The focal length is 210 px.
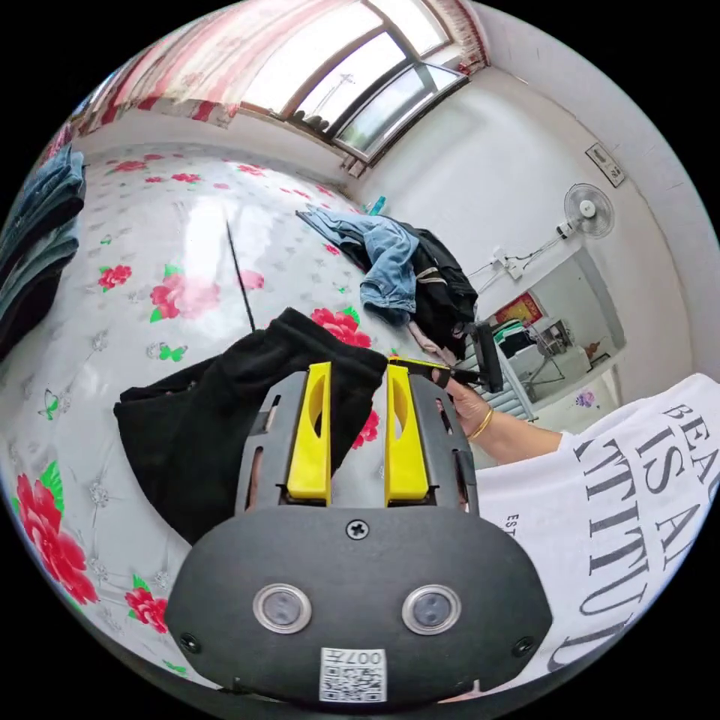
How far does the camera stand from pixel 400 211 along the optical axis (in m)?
1.971

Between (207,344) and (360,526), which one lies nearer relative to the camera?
(360,526)

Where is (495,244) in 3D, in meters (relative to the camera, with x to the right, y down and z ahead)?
(1.313, -1.194, 1.625)

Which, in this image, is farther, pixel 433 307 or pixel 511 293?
pixel 511 293

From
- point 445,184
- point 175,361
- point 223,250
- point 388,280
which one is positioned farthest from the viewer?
point 445,184

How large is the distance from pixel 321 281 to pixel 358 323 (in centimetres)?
19.6

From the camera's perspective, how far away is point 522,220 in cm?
136.4

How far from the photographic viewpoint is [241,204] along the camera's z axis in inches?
25.82

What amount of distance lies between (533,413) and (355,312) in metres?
2.800

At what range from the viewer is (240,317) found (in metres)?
0.410

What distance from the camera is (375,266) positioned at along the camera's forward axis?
782 mm

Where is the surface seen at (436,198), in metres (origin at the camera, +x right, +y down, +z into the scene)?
(0.784, -1.737, 1.704)

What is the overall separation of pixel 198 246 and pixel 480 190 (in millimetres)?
2363

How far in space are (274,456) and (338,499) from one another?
1.100ft

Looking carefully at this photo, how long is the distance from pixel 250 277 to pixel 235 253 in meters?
0.118

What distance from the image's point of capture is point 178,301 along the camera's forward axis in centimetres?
32.7

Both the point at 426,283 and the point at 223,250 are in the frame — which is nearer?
the point at 223,250

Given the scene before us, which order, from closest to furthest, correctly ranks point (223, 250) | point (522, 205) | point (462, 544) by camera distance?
1. point (462, 544)
2. point (223, 250)
3. point (522, 205)

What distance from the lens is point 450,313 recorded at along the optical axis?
88.0 cm

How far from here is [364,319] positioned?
0.711m

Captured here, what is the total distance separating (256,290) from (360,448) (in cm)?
45.3

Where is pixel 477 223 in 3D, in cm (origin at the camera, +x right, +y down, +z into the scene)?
(114.8, -140.6, 162.8)

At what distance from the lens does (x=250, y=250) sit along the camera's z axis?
544 millimetres
